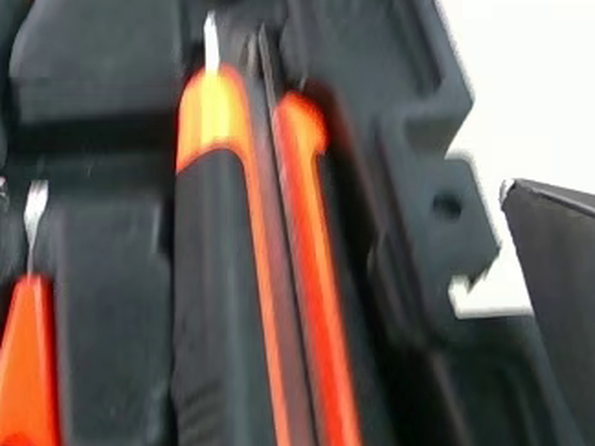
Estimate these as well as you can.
How far back from the lens is the orange-and-black utility knife at x=245, y=333? Answer: 3.7 inches
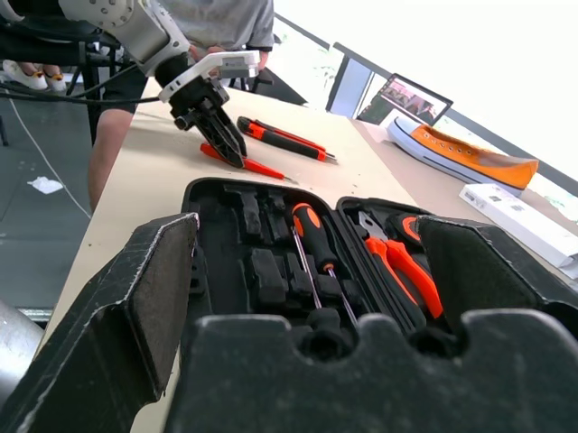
How far back from the lens is pixel x=262, y=42? Answer: 44.6 inches
